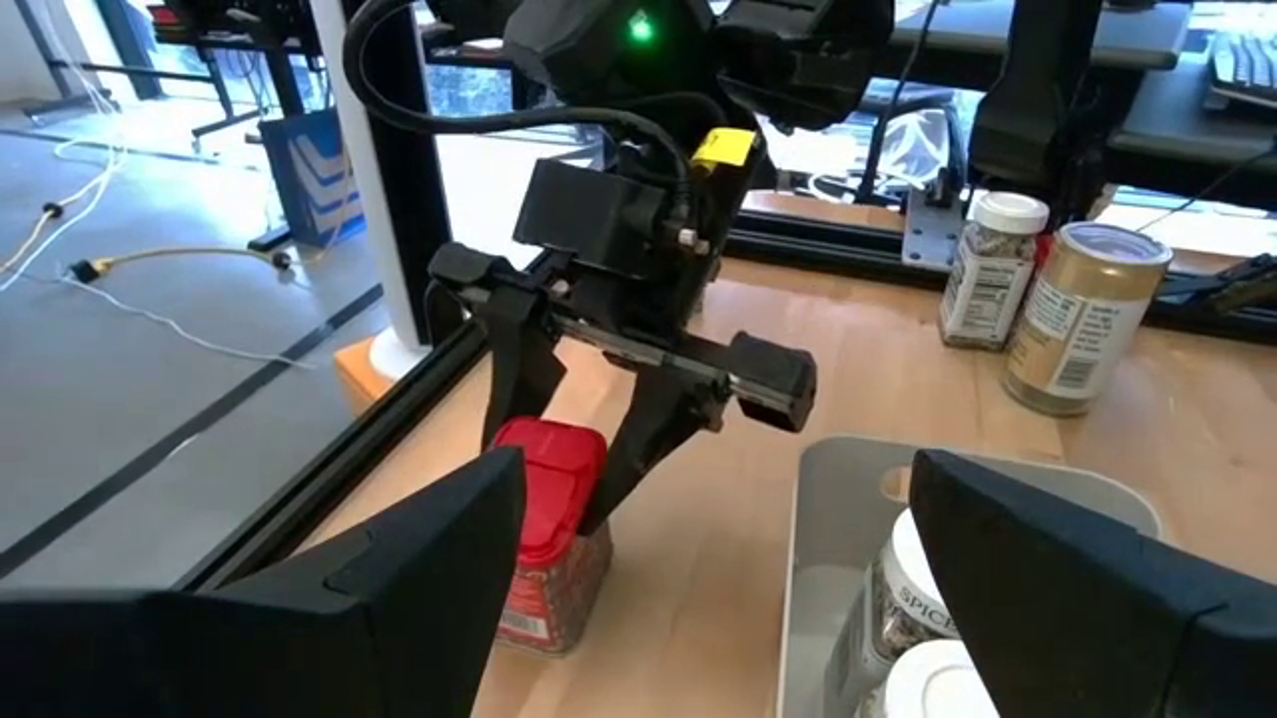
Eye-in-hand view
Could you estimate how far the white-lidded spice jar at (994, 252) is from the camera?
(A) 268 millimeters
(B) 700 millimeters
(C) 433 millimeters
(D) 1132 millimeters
(C)
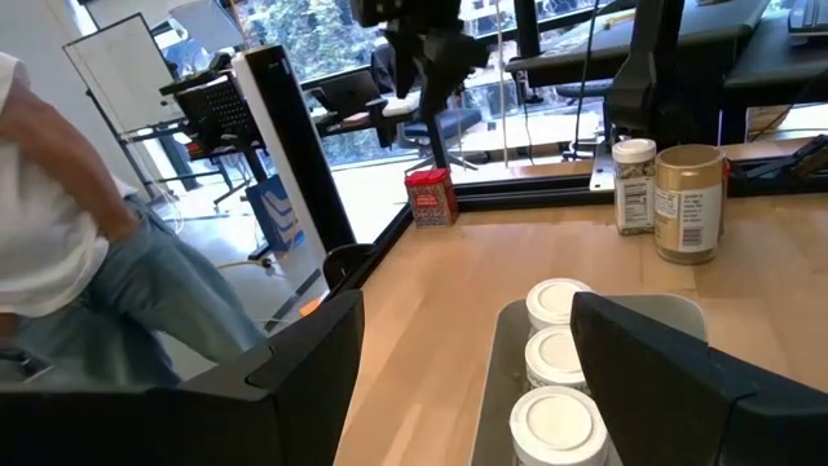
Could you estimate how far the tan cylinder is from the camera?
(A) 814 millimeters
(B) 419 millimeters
(B)
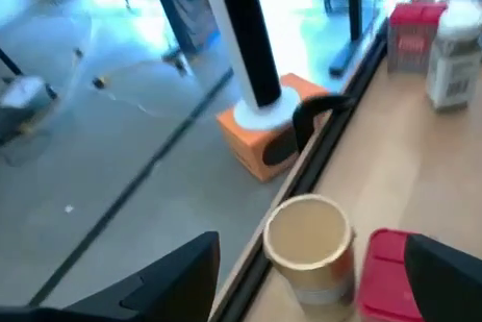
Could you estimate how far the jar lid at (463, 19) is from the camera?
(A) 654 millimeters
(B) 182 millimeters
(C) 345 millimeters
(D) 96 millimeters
(C)
